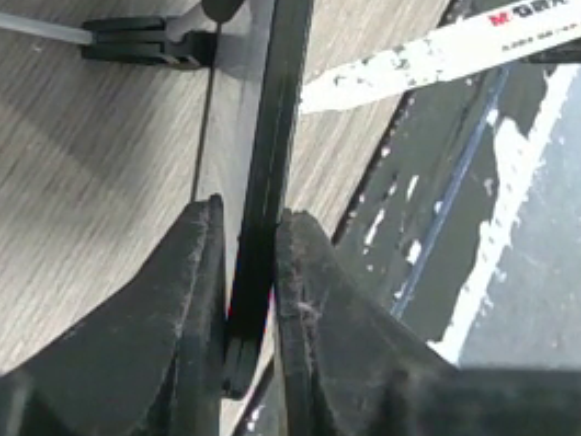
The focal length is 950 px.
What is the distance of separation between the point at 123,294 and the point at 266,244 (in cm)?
3.8

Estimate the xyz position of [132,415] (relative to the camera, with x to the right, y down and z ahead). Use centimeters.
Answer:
(-1.2, 1.4, 7.1)

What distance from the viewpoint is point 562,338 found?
0.626m

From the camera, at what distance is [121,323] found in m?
0.095

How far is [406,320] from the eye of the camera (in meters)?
0.489

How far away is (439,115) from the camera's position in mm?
494

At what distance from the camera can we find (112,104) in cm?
33.6

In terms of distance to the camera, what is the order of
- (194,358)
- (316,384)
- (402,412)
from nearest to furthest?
1. (402,412)
2. (316,384)
3. (194,358)

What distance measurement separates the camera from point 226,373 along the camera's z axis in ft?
0.450

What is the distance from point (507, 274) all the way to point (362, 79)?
0.407 metres

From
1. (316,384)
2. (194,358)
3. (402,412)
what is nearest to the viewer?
(402,412)

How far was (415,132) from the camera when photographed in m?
0.478

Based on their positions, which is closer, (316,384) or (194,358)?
(316,384)

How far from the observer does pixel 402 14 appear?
460mm

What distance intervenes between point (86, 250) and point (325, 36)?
0.496 ft

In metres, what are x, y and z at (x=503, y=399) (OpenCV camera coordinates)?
(0.008, 0.006, 0.035)

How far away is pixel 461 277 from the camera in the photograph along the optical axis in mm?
523

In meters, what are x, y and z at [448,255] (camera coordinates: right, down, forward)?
(0.083, 0.019, 0.511)

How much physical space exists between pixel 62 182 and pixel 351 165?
162 mm

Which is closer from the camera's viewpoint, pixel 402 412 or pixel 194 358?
pixel 402 412

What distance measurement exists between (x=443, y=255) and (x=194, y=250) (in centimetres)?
39.9

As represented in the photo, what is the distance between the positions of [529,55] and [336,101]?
0.047 metres
